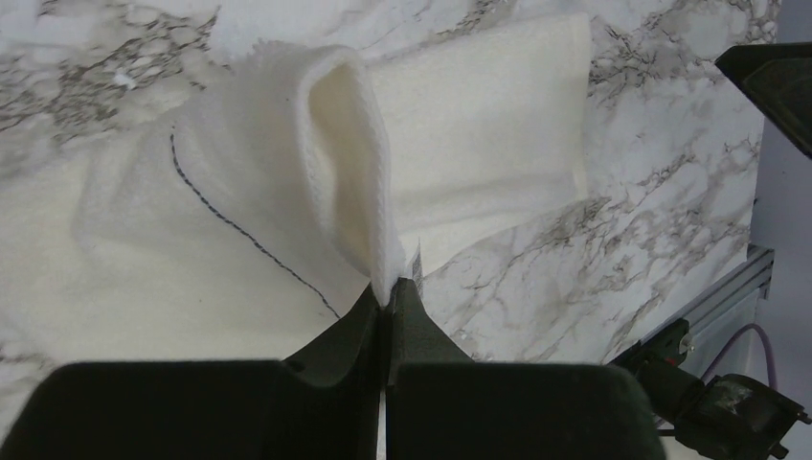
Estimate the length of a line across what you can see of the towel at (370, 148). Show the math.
Actual span ≈ 40.8 cm
Endpoints: (24, 331), (588, 34)
Apparent span = √((588 - 24)² + (331 - 34)²) = 637 px
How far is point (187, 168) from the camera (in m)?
0.211
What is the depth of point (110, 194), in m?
0.204
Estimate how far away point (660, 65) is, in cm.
38.9
